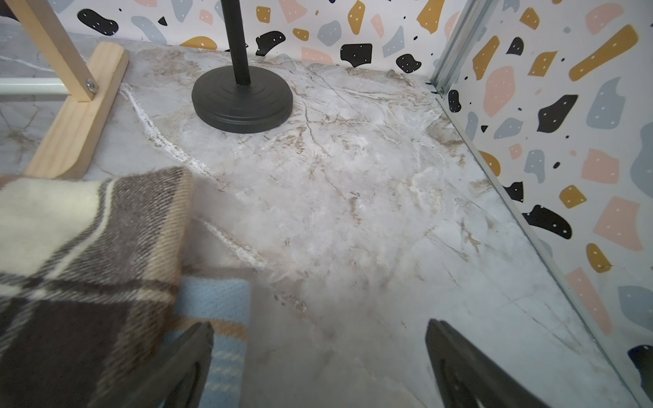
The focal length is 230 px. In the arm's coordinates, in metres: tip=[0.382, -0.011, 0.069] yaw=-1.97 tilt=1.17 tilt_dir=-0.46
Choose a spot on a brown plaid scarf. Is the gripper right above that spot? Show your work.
Brown plaid scarf: pixel (91, 237)
Going straight down, the gripper lands at: (311, 355)
Gap right in the image: about -0.128 m
Gap up in the image: about 0.044 m
Image right, in the arm's axes = (cos(yaw), sin(yaw)) = (cos(-1.97), sin(-1.97)) = (-0.389, -0.921)
Image up, in the arm's axes = (-sin(yaw), cos(yaw)) = (0.921, -0.389)
Move = gap right * image right + gap up * image up = -0.128 * (-0.389, -0.921) + 0.044 * (0.921, -0.389) = (0.090, 0.101) m
New position = tip + move = (0.382, -0.011) + (0.090, 0.101) = (0.472, 0.090) m
Distance to move = sqrt(0.090^2 + 0.101^2) = 0.135 m
Lined up (within 0.02 m)? 0.135 >= 0.02, so no
